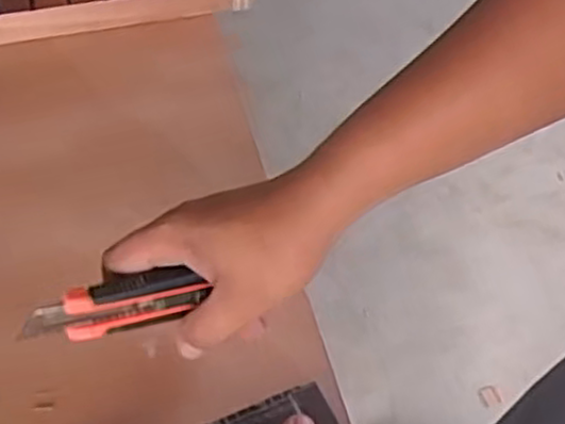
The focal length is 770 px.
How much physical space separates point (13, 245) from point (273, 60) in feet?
5.638

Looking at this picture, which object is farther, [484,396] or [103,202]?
[484,396]

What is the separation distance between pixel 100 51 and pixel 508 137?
0.394 meters

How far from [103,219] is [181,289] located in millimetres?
136

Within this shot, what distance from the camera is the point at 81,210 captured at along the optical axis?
1.806 ft

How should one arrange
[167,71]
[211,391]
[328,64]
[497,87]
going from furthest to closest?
[328,64], [167,71], [211,391], [497,87]

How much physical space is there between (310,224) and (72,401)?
186mm

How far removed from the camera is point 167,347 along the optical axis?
1.590 feet

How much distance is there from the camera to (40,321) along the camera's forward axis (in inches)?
16.09

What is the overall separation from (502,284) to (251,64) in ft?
3.081

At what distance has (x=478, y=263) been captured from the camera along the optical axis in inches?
64.16

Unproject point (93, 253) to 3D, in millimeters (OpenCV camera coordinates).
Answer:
(-130, 28, 524)

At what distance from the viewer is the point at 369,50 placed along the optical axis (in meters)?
2.315

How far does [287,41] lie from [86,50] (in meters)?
1.596

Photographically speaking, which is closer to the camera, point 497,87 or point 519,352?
point 497,87

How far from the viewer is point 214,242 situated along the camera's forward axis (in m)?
0.408

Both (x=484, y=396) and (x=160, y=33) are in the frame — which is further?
(x=484, y=396)

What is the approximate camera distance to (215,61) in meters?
0.660

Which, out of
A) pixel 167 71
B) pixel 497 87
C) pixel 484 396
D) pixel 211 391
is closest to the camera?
pixel 497 87

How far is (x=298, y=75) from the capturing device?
2233mm

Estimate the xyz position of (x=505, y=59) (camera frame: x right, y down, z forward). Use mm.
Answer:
(111, -76, 392)

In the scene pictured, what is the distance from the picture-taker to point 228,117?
605mm

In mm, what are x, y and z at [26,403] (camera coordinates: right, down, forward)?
(-155, 115, 459)
